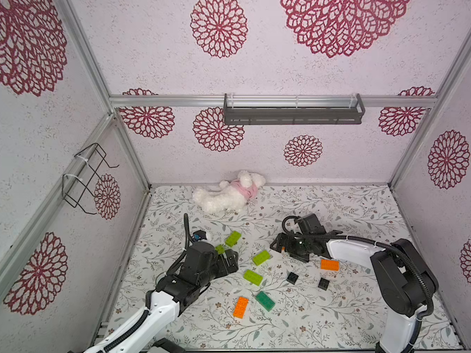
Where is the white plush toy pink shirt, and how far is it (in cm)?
(233, 196), 107.1 cm
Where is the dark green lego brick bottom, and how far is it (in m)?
(261, 297), 0.879 m
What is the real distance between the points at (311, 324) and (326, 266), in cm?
21.7
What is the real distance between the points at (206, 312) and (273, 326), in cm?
22.5
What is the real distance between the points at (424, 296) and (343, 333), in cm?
44.4
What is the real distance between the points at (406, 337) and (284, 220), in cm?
45.0
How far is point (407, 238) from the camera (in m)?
1.051
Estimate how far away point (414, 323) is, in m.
0.564
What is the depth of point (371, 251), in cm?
56.6
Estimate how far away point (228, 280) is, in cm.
93.6
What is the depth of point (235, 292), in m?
0.910
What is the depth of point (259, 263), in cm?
97.7
